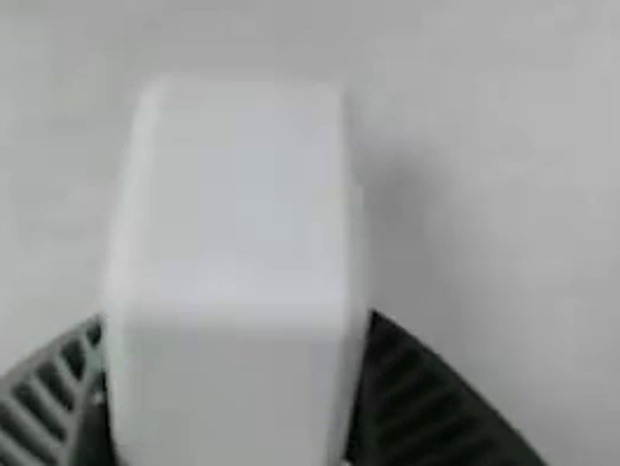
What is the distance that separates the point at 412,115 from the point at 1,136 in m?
0.054

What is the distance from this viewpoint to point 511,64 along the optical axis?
0.131 meters

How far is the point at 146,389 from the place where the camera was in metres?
0.103

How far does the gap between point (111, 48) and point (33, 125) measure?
0.050 ft

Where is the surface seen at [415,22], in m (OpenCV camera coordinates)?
(0.013, -0.026, 0.129)

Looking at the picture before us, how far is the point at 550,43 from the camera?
0.130 meters

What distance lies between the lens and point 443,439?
10.5 cm

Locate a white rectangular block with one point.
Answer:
(232, 265)

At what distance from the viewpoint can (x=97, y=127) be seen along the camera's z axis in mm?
136

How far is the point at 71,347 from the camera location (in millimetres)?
114

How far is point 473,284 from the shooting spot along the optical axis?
14.3 cm

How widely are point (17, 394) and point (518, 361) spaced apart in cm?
7.1

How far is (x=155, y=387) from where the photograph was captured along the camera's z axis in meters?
0.103

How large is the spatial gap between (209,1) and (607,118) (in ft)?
0.169

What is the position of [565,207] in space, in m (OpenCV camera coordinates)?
(0.033, -0.003, 0.139)
